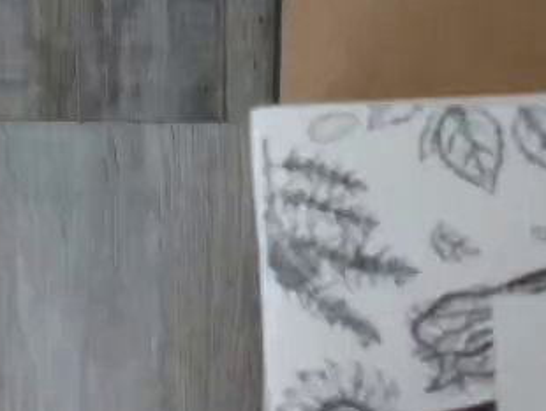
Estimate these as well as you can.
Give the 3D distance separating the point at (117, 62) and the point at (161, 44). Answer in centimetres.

Around 1.7 cm.

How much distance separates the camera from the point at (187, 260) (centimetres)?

Around 37.3 cm.

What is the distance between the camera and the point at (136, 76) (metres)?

Around 0.371 m.

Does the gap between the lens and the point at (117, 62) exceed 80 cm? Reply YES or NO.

NO.

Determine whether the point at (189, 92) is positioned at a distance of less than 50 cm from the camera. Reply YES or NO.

YES.

